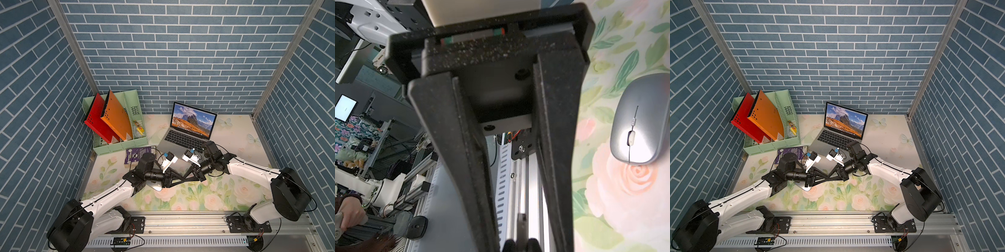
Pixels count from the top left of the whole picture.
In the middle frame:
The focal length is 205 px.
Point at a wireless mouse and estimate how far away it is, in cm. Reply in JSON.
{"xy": [642, 117], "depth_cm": 23.7}
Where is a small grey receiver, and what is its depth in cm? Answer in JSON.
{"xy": [521, 227], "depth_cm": 9.6}
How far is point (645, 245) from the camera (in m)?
0.20
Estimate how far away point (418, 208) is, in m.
0.70
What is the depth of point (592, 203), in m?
0.26
